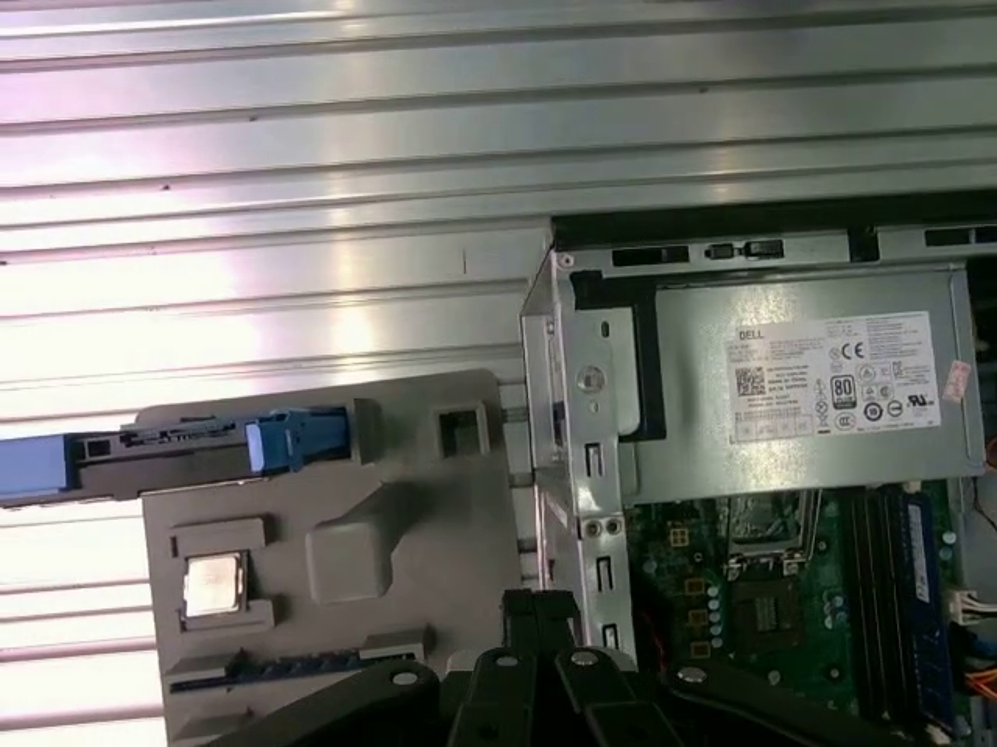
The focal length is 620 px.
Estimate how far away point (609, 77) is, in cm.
39.2
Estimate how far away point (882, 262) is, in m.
0.22
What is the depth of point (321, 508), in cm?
36.6
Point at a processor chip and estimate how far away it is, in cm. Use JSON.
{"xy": [212, 582], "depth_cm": 35.4}
